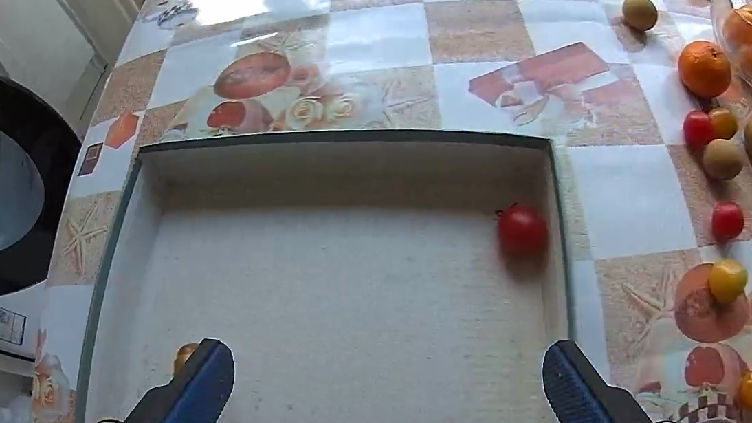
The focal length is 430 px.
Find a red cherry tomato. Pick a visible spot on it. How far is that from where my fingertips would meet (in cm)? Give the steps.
Where the fingertips would meet: pixel (386, 337), depth ≈ 13.1 cm
Red cherry tomato: pixel (522, 230), depth ≈ 17.5 cm
Ahead = object depth - fingertip depth = 17.5 - 13.1 = 4.4 cm
Right of the fingertips ≈ 5.8 cm
Down from the fingertips ≈ -3.3 cm
Total distance = √(ahead² + right² + down²) = √(4.4² + 5.8² + (-3.3)²) = 8.0 cm
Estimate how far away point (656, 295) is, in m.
0.17
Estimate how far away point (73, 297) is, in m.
0.21
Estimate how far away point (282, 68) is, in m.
0.25
